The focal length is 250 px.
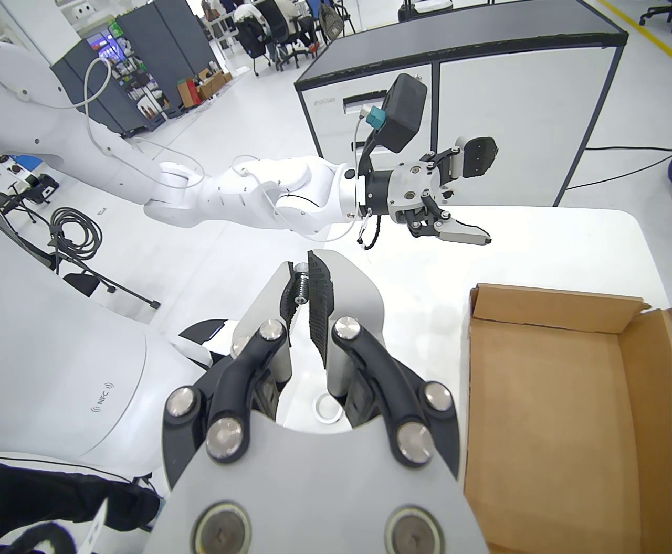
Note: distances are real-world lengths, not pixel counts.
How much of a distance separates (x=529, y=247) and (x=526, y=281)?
0.249 ft

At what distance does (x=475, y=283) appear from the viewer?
0.436 m

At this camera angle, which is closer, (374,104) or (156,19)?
(374,104)

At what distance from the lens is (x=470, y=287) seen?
1.422ft

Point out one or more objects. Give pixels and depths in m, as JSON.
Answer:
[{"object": "short threaded bolt", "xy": [301, 286], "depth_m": 0.124}]

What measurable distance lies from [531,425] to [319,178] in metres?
0.427

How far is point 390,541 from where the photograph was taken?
0.042 meters

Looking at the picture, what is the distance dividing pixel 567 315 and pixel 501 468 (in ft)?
0.741

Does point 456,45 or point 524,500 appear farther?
point 456,45

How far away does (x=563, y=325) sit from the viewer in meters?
0.345

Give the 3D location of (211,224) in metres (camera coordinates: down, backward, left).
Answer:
(-0.355, -2.078, 0.922)

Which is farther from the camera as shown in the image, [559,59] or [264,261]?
[264,261]

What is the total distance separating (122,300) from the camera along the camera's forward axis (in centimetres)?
185.5

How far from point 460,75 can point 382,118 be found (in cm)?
53.0

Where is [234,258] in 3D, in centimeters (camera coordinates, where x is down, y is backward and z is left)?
(-6.2, -172.2, 60.3)

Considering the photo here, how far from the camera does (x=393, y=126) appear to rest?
0.218m

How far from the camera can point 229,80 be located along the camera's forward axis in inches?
167.42

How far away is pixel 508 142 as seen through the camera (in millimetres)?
634
